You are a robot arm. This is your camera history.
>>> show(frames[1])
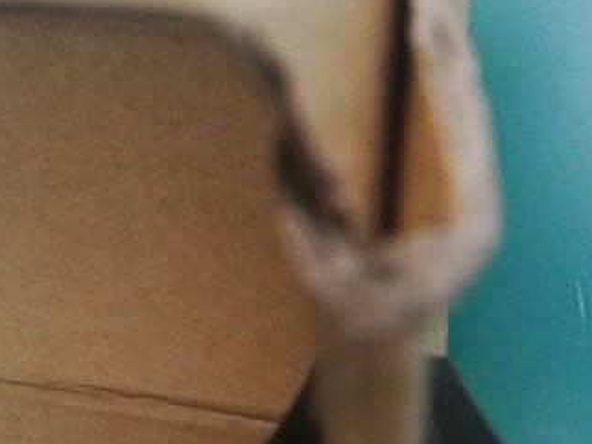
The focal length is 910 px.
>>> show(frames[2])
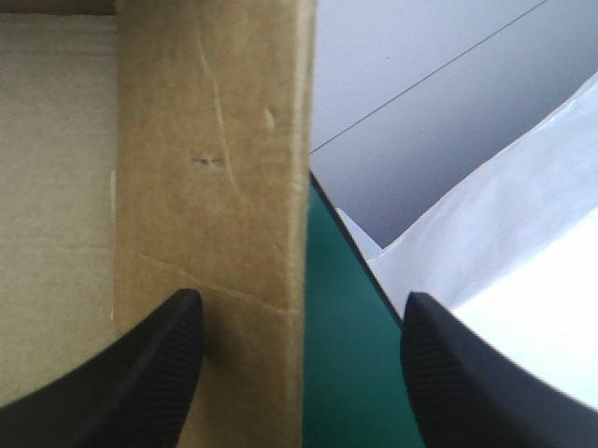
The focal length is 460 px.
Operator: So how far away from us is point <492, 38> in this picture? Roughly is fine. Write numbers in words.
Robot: twenty-two inches
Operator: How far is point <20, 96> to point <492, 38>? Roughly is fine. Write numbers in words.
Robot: twenty inches
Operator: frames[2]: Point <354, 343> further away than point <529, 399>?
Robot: yes
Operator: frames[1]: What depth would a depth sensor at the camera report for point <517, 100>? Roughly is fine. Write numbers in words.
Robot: nine inches
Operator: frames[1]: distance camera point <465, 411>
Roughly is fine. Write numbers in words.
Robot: four inches
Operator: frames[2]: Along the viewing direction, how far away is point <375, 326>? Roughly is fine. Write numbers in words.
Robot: eight inches
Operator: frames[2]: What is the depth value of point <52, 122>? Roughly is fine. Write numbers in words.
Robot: seven inches
